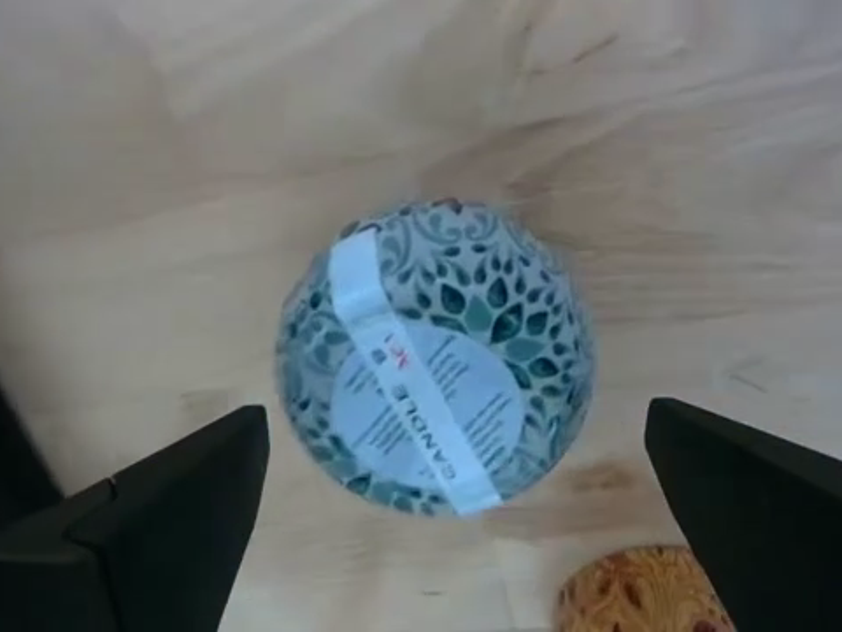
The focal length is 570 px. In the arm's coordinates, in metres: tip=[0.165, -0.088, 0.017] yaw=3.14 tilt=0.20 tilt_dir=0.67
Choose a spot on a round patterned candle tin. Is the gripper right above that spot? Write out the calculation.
Round patterned candle tin: pixel (434, 344)
Going straight down, the gripper lands at: (453, 420)
Gap right in the picture: about -0.004 m
Gap up in the picture: about 0.018 m
Picture right, in the arm's axes = (cos(yaw), sin(yaw)) = (cos(3.14), sin(3.14)) = (-1.000, 0.002)
Picture up, in the arm's axes = (-sin(yaw), cos(yaw)) = (-0.002, -1.000)
Move = gap right * picture right + gap up * picture up = -0.004 * (-1.000, 0.002) + 0.018 * (-0.002, -1.000) = (0.004, -0.018) m
New position = tip + move = (0.165, -0.088) + (0.004, -0.018) = (0.169, -0.106) m
Distance to move = sqrt(0.004^2 + (-0.018)^2) = 0.018 m
Lined up (within 0.02 m)? 0.018 < 0.02, so yes
